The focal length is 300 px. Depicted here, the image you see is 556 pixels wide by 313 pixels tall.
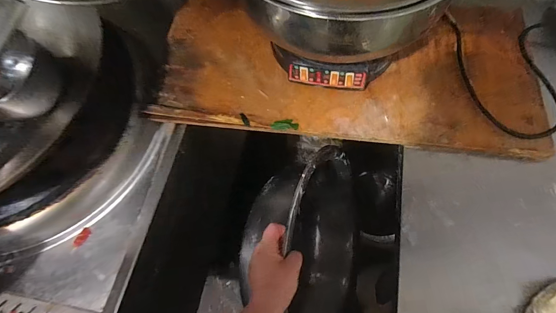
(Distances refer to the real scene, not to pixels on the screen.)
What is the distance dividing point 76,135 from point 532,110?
742 millimetres

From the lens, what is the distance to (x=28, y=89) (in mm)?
529

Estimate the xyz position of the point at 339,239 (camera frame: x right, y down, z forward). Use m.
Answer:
(0.160, 0.213, 0.762)

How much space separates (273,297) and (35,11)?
0.597 metres

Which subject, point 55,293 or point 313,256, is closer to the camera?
point 55,293

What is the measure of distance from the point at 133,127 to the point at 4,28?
0.224 metres

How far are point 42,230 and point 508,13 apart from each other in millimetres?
987

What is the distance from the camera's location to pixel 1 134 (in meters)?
0.565

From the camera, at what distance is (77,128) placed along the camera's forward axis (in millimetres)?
439

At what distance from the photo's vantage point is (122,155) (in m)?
0.553

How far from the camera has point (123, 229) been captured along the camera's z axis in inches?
21.30

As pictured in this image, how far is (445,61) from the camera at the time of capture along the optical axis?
0.544 m

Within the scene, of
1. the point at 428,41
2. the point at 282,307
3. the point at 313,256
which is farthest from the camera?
the point at 313,256

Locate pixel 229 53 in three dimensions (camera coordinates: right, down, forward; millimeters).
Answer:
(-96, -209, 597)

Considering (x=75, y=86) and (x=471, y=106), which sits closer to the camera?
(x=471, y=106)

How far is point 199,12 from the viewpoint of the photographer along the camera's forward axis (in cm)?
63.7

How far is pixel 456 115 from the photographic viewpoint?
0.498 meters

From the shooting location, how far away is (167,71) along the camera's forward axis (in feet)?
1.907

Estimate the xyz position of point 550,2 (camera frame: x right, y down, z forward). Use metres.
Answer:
(0.586, -0.330, 0.579)

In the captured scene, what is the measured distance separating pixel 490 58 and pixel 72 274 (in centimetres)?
83.7

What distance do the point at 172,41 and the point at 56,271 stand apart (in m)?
0.451

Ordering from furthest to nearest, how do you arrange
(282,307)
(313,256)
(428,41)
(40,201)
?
(313,256) > (428,41) > (40,201) > (282,307)

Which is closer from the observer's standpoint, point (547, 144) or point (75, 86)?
point (547, 144)
